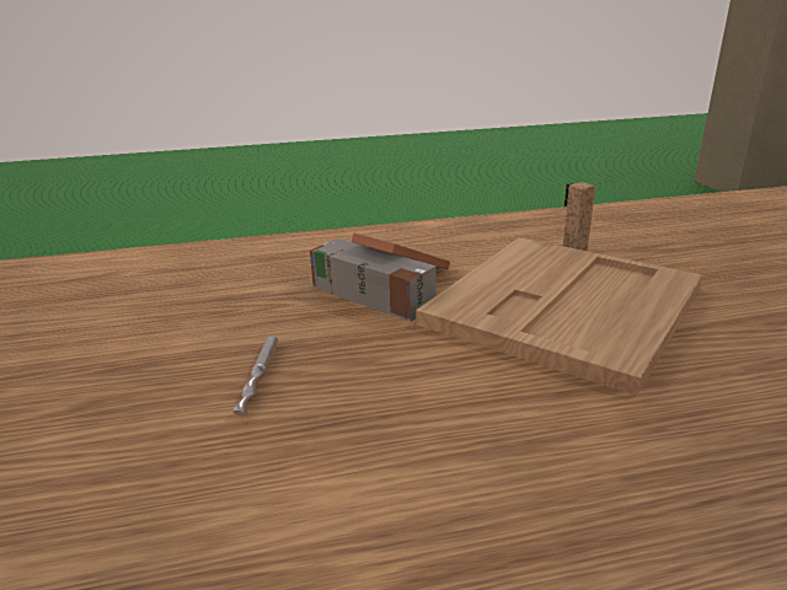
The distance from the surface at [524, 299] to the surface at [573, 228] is 12.1 cm.
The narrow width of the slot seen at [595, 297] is 4.8 cm.
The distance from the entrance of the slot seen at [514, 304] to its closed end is 0.4 cm.
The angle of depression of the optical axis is 26 degrees.
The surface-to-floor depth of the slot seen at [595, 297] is 0.6 cm.
